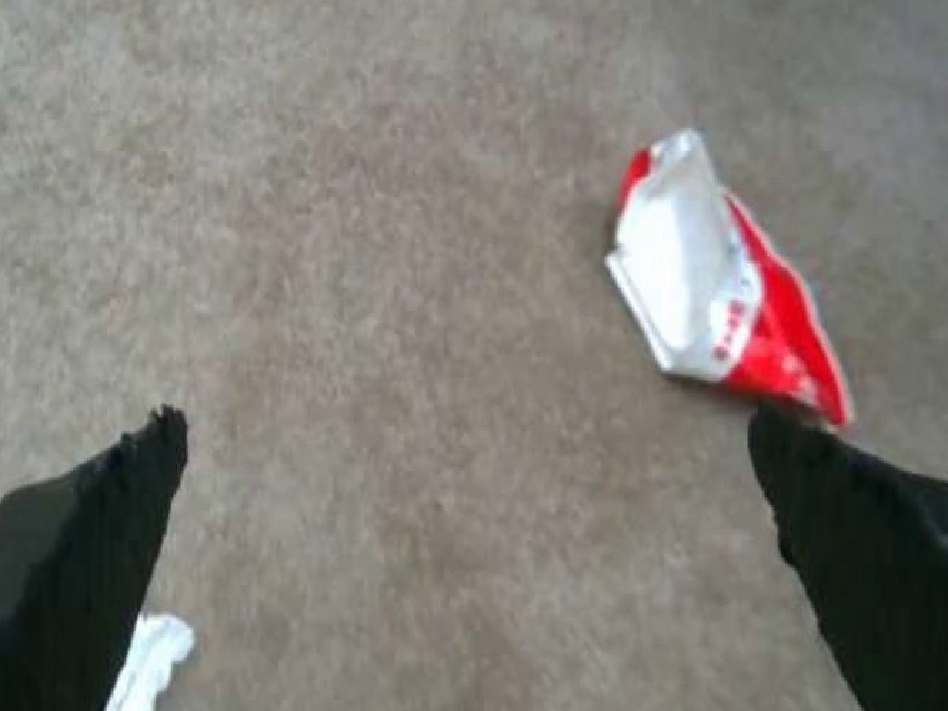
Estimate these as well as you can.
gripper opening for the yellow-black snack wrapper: not found
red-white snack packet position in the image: x=723, y=287
